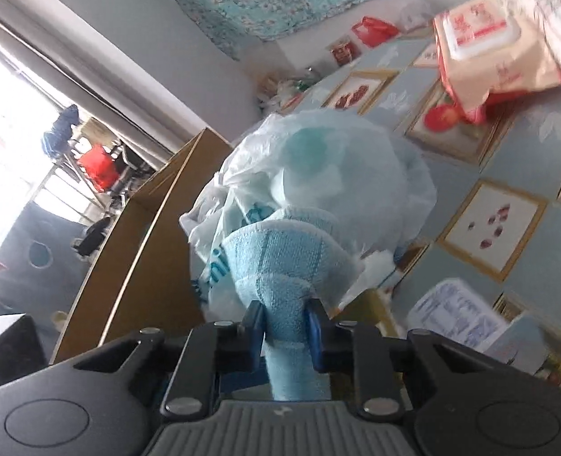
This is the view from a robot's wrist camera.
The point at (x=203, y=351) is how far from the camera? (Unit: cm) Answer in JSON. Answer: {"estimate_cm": 7.8}
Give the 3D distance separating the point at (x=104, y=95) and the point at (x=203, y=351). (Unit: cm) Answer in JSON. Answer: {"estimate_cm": 196.2}
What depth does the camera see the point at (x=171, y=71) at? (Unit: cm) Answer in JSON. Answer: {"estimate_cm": 160.5}
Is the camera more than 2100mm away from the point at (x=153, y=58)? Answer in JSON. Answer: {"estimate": false}
